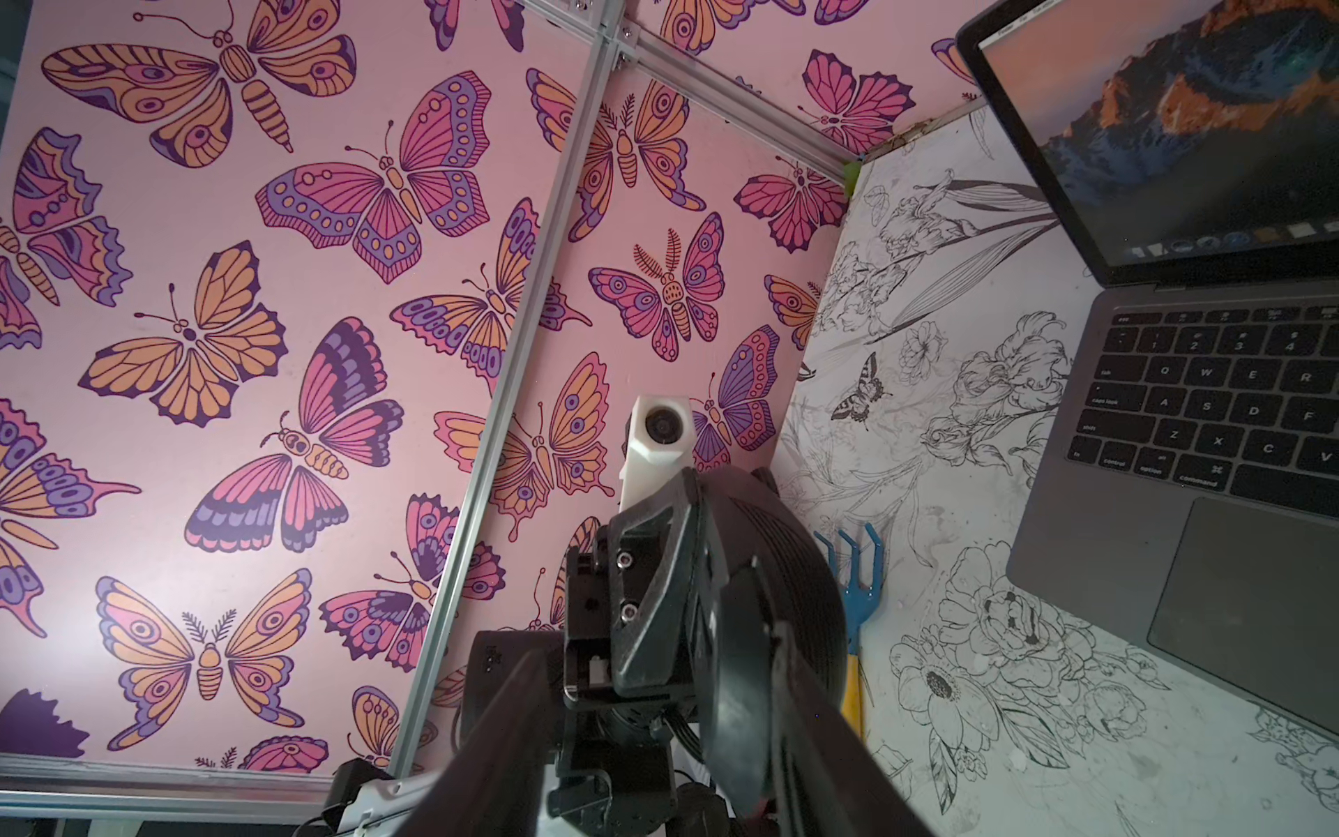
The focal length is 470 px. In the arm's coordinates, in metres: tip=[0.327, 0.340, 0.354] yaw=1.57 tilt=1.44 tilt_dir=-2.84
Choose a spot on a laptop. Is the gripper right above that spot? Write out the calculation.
Laptop: pixel (1164, 106)
Where the gripper would land: (756, 694)
Error right in the picture ≈ 0.138 m
Error up in the picture ≈ 0.243 m
Picture right, in the arm's axes = (cos(yaw), sin(yaw)) = (cos(1.57), sin(1.57)) = (0.001, 1.000)
Picture up, in the arm's axes = (-sin(yaw), cos(yaw)) = (-1.000, 0.001)
Move = error right × picture right + error up × picture up = 0.138 × (0.001, 1.000) + 0.243 × (-1.000, 0.001) = (-0.243, 0.138) m
Goal = tip + move = (0.327, 0.340) + (-0.243, 0.138) = (0.084, 0.478) m
Length of the move = √((-0.243)² + 0.138²) = 0.279 m
Lined up (within 0.02 m)? 0.279 ≥ 0.02, so no
